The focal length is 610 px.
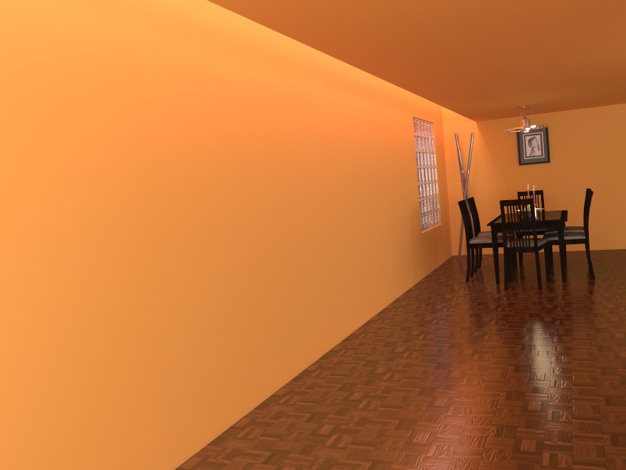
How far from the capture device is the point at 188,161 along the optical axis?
2.62 meters

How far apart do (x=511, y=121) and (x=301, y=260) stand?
16.4 feet

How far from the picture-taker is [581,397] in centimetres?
280

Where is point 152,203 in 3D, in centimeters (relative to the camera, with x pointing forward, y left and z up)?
(238, 63, 12)

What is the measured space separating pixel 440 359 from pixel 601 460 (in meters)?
1.41

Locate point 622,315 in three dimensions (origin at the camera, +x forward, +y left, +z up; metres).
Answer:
(4.21, -2.11, -0.55)

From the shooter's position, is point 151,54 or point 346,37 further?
point 346,37

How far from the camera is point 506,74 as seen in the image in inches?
165

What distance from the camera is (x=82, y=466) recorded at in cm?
199

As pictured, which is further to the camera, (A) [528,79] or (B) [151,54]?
(A) [528,79]

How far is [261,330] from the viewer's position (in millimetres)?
3152

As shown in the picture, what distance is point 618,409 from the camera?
8.65ft

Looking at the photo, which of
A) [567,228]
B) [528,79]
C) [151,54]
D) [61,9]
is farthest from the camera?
[567,228]

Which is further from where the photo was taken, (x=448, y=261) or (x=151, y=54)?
(x=448, y=261)

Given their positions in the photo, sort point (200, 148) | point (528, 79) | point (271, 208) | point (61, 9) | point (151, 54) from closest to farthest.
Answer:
point (61, 9), point (151, 54), point (200, 148), point (271, 208), point (528, 79)

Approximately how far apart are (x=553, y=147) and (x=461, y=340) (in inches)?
176

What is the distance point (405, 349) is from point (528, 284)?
2278mm

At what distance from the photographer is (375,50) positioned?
10.0ft

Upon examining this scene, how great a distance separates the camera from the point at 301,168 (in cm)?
372

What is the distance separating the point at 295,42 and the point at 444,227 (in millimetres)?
4467

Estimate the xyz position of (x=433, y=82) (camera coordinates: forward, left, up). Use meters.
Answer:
(4.26, -0.84, 1.06)

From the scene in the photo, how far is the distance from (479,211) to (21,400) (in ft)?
22.6

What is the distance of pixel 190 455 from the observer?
2.53 metres
